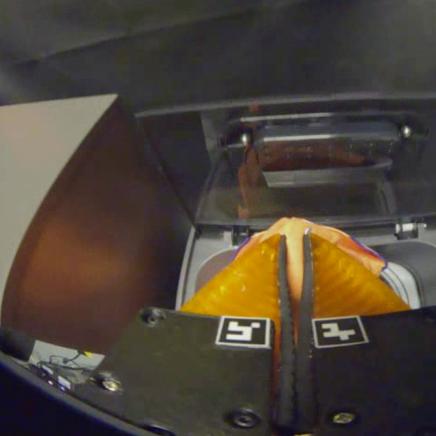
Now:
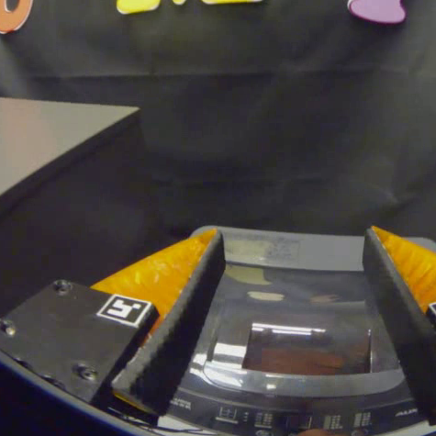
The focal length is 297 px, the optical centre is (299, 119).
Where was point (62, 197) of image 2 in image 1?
[79, 210]
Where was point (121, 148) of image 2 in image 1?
[118, 138]
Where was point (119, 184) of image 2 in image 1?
[126, 172]
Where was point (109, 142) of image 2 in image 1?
[105, 138]
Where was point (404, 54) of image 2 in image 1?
out of view
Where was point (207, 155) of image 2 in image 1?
[204, 102]
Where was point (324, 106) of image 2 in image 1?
[314, 38]
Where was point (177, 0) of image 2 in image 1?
out of view
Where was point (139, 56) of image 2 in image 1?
[113, 20]
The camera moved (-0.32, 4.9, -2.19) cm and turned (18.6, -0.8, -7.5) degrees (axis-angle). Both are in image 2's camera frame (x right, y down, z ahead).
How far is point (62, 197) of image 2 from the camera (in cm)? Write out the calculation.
In image 1: (79, 210)
Lens distortion: too large to triangulate
Depth ≈ 18.9 cm
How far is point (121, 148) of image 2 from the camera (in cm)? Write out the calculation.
In image 1: (118, 138)
Lens distortion: too large to triangulate
Depth ≈ 28.4 cm
